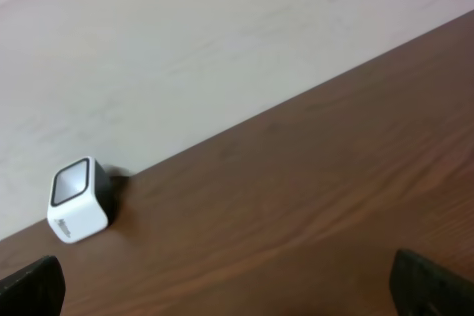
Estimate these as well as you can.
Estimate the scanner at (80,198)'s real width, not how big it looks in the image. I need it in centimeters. 11.9 cm.
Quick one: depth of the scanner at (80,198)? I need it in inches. 19.2 in.
